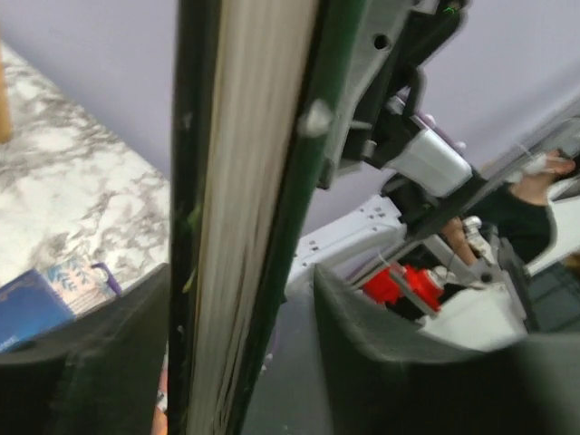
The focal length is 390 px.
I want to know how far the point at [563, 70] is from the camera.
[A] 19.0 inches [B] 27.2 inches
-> [B]
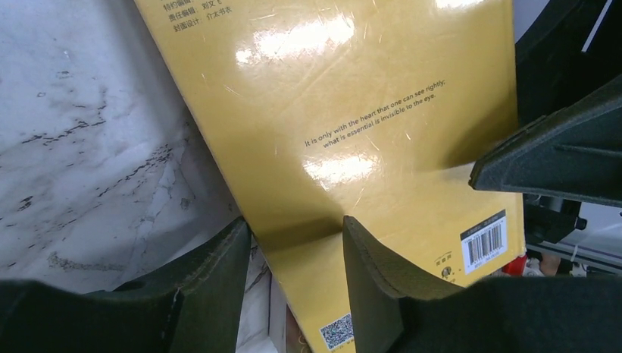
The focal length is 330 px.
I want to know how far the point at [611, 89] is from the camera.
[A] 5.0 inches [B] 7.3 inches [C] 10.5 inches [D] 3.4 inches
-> [A]
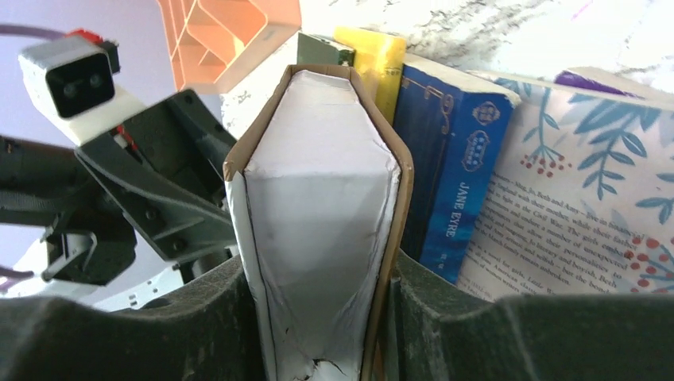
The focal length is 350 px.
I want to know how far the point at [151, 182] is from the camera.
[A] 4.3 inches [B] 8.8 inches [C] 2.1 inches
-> [B]
